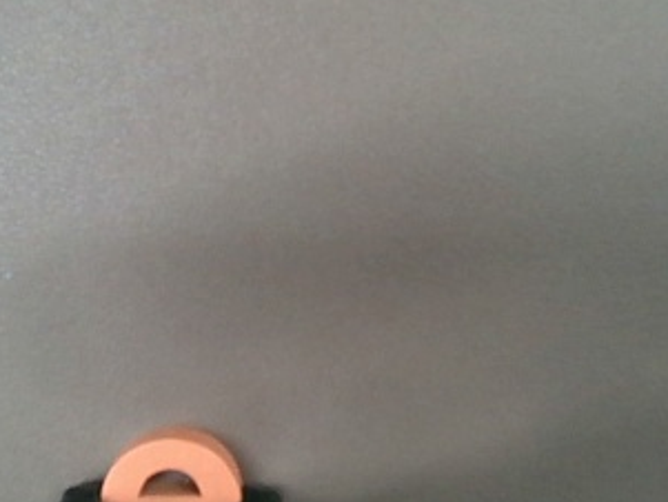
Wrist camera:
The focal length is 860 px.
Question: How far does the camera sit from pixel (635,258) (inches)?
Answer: 6.4 in

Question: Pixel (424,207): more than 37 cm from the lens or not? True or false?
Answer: false

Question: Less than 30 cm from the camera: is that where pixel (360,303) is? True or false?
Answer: true

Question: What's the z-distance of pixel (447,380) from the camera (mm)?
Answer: 162 mm

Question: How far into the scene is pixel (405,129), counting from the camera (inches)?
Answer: 6.2 in

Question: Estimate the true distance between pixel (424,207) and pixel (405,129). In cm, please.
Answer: 1.5 cm

